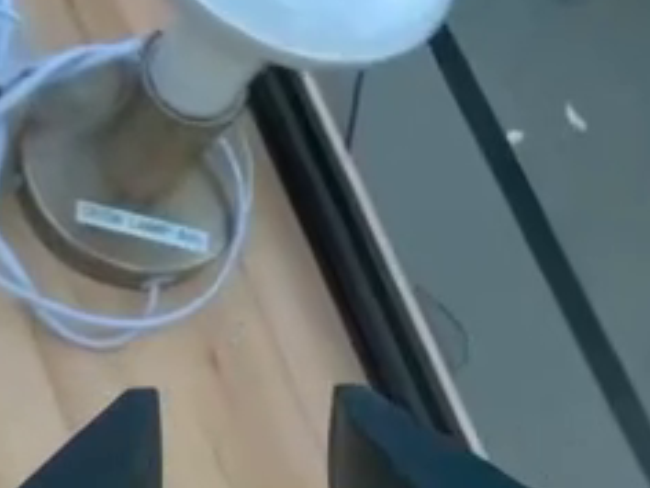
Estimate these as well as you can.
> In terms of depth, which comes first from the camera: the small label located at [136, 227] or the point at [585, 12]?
the small label located at [136, 227]
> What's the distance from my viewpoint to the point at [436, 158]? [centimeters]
approx. 166 centimeters
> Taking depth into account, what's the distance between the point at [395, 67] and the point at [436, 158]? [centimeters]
approx. 19 centimeters
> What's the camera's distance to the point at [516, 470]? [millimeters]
approx. 1479 millimeters
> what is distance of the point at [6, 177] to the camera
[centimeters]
approx. 33 centimeters
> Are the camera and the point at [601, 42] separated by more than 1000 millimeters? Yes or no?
yes
